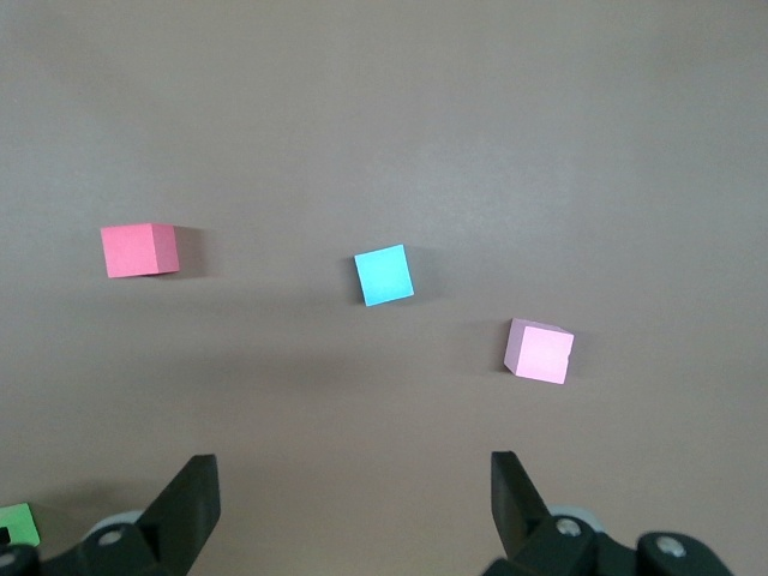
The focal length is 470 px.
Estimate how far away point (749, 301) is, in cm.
60.2
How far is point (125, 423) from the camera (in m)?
0.618
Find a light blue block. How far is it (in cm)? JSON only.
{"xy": [384, 275], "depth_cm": 53.9}
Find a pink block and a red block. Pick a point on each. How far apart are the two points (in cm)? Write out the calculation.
Pink block: at (539, 349), depth ~ 54.9 cm
Red block: at (139, 250), depth ~ 52.9 cm
Offset across the image ~ 47.8 cm
Depth offset = 54.9 - 52.9 = 2.0 cm
Total distance = sqrt(offset across the image**2 + depth offset**2) = sqrt(47.8**2 + 2.0**2) = 47.8 cm
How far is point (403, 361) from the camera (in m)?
0.610
